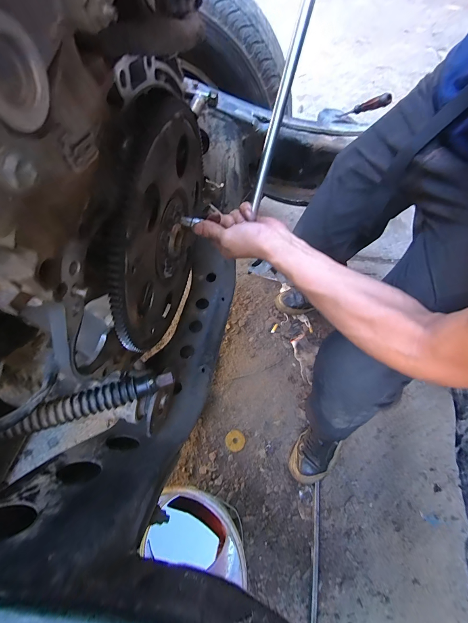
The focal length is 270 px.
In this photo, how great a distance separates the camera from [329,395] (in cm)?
39.0

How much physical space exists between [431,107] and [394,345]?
38.4 centimetres

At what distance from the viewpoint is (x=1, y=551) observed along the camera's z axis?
0.228 m

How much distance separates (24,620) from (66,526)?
0.077 meters

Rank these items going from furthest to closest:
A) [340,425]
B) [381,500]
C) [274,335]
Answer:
[274,335]
[381,500]
[340,425]

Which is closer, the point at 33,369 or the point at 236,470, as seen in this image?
the point at 33,369

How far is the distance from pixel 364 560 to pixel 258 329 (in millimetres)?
696

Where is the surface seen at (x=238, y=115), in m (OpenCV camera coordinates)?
(0.009, -0.415, 0.565)

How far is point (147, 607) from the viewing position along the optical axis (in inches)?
8.86

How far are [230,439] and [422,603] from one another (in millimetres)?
592

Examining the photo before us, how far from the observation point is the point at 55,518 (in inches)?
10.56

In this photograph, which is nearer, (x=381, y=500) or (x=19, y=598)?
(x=19, y=598)

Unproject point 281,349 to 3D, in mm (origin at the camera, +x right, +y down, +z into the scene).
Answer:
(171, 136, 962)

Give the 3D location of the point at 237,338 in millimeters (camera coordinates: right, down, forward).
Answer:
(13, 99, 985)

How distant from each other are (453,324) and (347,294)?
101mm

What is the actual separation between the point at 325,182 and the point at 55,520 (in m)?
0.655

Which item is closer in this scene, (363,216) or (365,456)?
(363,216)

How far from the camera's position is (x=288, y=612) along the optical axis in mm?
657

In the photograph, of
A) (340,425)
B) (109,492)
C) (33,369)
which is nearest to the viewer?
(109,492)

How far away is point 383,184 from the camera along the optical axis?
1.530ft

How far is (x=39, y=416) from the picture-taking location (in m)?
0.351

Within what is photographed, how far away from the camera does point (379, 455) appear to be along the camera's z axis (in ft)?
2.619

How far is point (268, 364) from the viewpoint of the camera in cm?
93.5
